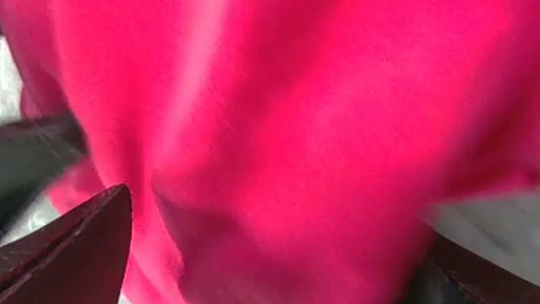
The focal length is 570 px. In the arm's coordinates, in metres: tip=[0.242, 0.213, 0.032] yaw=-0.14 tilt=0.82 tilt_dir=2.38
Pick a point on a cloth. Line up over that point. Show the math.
Cloth: pixel (320, 15)
Where the gripper would land: (243, 200)
Offset right in the picture: about 0.028 m
Offset up in the picture: about 0.054 m
Picture right, in the arm's axes = (cos(yaw), sin(yaw)) = (cos(-0.14), sin(-0.14)) = (0.990, -0.140)
Picture up, in the arm's axes = (-sin(yaw), cos(yaw)) = (0.140, 0.990)
Move = offset right * picture right + offset up * picture up = 0.028 * (0.990, -0.140) + 0.054 * (0.140, 0.990) = (0.035, 0.050) m
Target = tip + move = (0.242, 0.213) + (0.035, 0.050) = (0.277, 0.263) m
Length of the move = sqrt(0.035^2 + 0.050^2) = 0.061 m
Already lined up (within 0.02 m)? 0.061 >= 0.02, so no
